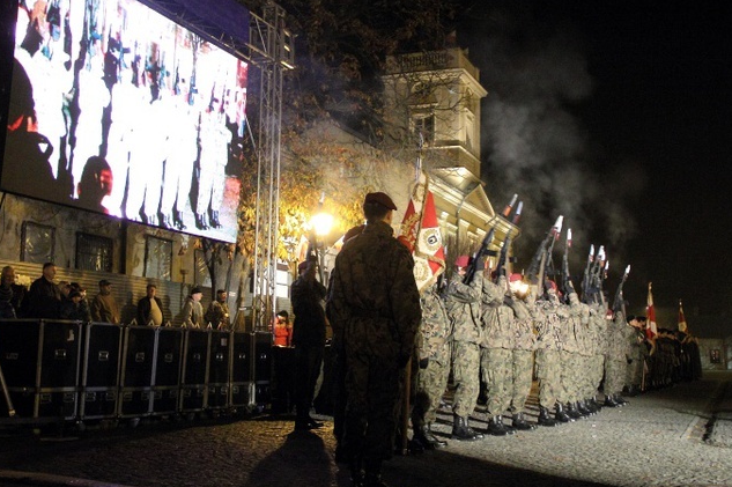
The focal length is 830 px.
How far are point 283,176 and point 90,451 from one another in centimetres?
1205

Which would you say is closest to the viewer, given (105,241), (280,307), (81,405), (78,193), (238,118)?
(81,405)

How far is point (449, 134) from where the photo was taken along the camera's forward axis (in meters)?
22.7

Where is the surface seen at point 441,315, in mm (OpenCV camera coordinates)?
(784, 747, 8664)

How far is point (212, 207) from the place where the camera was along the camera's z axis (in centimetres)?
1338

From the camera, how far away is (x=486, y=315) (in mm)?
9996

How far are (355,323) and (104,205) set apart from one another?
648 cm

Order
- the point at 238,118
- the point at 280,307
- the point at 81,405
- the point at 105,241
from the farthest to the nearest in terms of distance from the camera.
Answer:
1. the point at 280,307
2. the point at 105,241
3. the point at 238,118
4. the point at 81,405

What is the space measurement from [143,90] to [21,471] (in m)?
6.97

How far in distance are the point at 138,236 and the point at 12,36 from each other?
10.2 metres

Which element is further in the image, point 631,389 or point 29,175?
point 631,389

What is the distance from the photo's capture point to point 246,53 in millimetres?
14366

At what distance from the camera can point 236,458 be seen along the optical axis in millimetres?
7008

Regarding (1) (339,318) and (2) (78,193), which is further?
(2) (78,193)

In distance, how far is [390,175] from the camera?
24.6 metres

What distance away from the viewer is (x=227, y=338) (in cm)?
1130

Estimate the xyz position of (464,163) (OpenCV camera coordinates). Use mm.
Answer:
(5139, -4172, 43268)

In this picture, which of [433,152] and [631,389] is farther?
[433,152]

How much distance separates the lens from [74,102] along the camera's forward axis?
10.6m

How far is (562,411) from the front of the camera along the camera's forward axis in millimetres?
12292

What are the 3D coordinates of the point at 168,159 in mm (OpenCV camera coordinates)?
(-2911, -1245, 12287)

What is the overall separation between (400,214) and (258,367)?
71.8 feet

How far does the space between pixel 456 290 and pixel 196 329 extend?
3600mm
